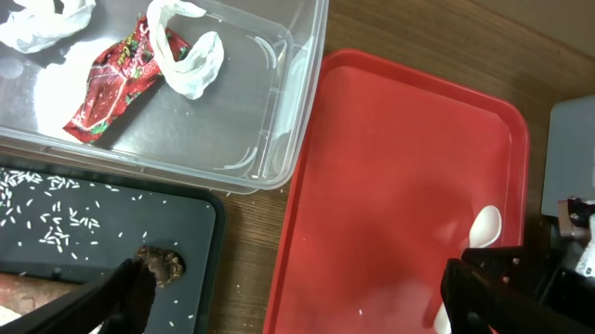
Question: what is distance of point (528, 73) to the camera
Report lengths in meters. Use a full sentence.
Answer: Seen from the camera, point (528, 73) lies at a depth of 0.424 m.

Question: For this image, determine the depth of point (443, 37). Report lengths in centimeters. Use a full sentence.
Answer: The estimated depth of point (443, 37) from the camera is 39.4 cm.

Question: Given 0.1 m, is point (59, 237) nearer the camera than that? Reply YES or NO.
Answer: NO

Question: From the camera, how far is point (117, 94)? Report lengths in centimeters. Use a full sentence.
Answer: In this image, the depth of point (117, 94) is roughly 26.8 cm.

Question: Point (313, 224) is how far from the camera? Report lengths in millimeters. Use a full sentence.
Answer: Relative to the camera, point (313, 224) sits at a depth of 319 mm.

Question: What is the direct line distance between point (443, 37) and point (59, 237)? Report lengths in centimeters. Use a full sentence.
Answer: Point (443, 37) and point (59, 237) sit about 48.2 cm from each other.

